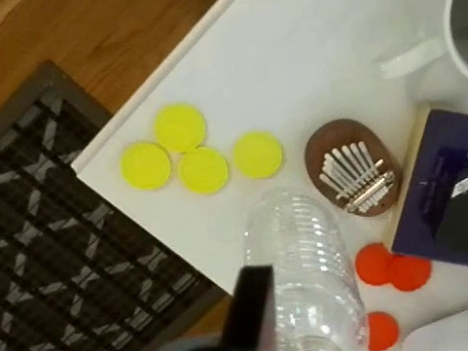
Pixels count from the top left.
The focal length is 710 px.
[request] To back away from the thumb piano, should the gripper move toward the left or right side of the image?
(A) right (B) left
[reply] (B)
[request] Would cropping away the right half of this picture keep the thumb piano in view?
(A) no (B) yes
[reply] (A)
